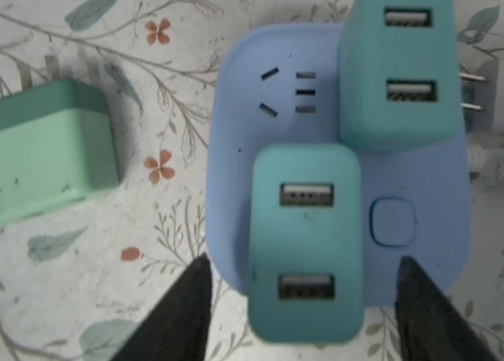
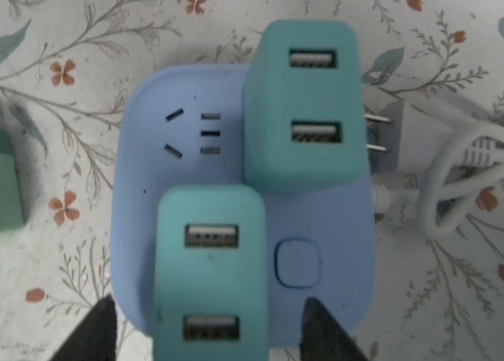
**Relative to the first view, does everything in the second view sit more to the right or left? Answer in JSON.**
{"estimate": "left"}

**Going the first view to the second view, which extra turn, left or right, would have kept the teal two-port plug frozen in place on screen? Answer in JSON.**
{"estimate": "left"}

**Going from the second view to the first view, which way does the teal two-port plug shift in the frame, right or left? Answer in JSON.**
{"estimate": "right"}

